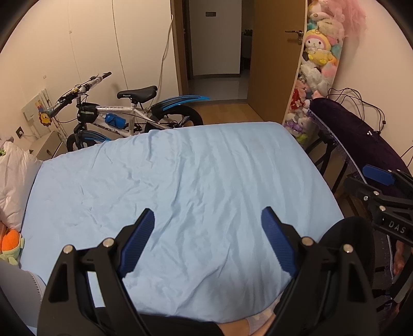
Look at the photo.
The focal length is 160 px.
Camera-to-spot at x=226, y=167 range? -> About 0.515 metres
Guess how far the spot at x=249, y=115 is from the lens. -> About 1.671 metres
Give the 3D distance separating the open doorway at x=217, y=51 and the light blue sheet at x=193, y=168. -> About 2.674 metres
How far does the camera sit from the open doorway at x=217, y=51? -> About 2.234 metres
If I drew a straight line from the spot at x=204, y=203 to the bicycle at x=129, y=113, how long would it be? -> About 0.786 metres
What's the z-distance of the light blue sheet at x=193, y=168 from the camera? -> About 0.517 metres
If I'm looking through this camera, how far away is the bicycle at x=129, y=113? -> About 0.871 metres
